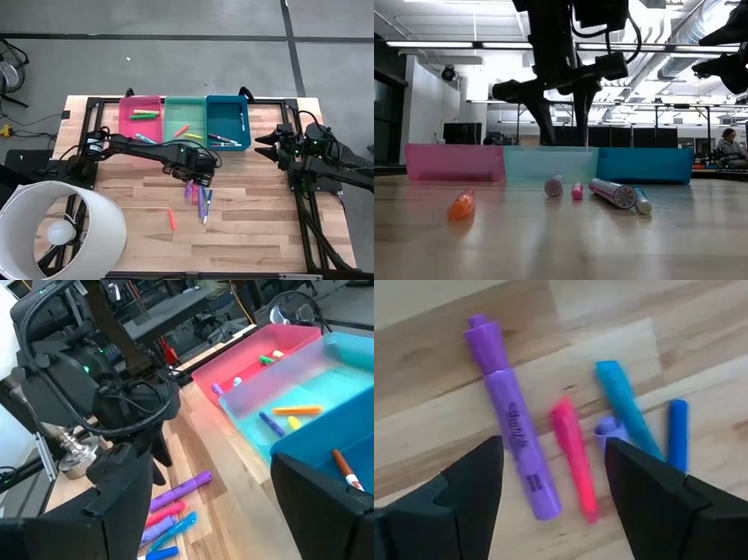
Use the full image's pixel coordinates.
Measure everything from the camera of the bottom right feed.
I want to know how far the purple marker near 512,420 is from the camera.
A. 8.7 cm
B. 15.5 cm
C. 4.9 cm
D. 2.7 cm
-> B
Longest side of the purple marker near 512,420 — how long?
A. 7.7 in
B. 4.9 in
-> B
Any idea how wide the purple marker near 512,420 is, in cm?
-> 1.7 cm
